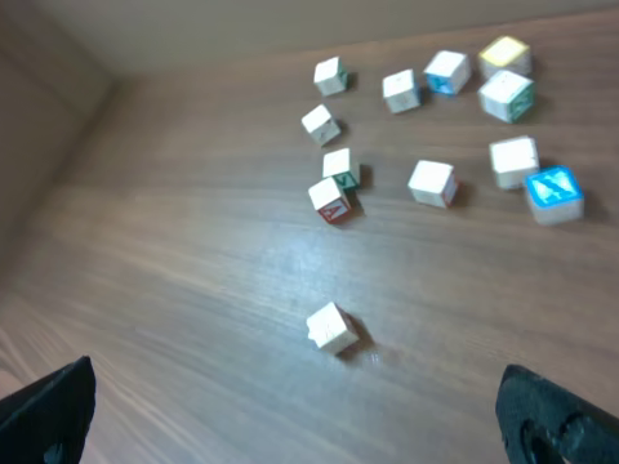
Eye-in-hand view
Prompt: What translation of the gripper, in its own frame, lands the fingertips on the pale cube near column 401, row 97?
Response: 11.2cm to the right, 1.5cm up and 40.3cm forward

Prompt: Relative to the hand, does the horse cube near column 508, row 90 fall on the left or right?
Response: Right

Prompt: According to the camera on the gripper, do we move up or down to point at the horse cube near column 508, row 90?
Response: Up

